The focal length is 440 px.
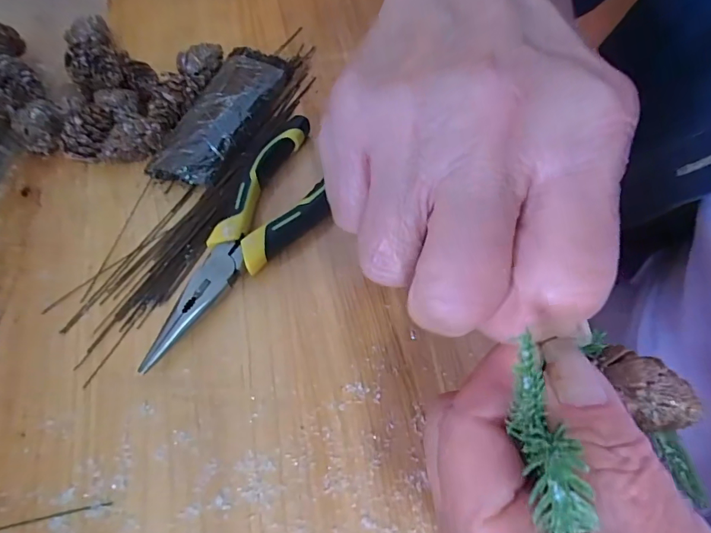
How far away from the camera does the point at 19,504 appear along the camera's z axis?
19.1cm

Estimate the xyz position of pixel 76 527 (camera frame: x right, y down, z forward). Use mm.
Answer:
(-118, 111, 187)

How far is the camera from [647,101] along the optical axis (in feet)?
0.73

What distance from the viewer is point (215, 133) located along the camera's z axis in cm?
25.6

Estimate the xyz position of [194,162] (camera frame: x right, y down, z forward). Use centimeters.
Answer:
(-9.0, -5.8, 24.7)

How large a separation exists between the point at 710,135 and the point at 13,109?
14.28 inches

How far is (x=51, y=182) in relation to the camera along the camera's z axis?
0.26m

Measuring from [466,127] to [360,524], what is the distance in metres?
0.17

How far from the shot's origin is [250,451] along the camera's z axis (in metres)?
0.20

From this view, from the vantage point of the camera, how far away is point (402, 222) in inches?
4.57

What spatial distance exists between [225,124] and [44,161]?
0.11 meters

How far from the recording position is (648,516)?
9.4 centimetres

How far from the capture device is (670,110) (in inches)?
8.43

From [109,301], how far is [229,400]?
0.08m

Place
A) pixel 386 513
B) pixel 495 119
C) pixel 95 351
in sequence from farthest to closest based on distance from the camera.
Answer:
pixel 95 351 > pixel 386 513 > pixel 495 119

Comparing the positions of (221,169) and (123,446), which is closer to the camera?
(123,446)

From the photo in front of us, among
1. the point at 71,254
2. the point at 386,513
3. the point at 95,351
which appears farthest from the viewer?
the point at 71,254

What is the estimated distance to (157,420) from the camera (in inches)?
8.09

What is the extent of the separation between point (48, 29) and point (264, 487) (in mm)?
360

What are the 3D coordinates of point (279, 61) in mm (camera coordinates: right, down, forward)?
(-49, -133, 286)

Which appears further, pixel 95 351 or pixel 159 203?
pixel 159 203
